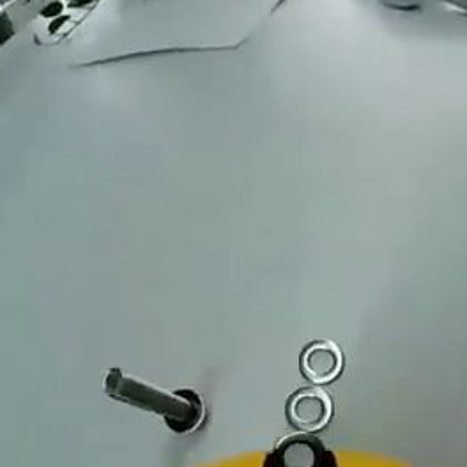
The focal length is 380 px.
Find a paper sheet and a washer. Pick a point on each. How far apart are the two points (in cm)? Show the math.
Paper sheet: at (202, 11), depth ≈ 35.8 cm
Washer: at (312, 347), depth ≈ 16.1 cm
Offset in the image plane ≈ 38.3 cm
Depth offset = 35.8 - 16.1 = 19.7 cm
Distance = √(offset in the image plane² + depth offset²) = √(38.3² + 19.7²) = 43.1 cm
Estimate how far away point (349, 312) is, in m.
0.166
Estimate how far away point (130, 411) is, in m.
0.158
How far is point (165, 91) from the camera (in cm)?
27.3
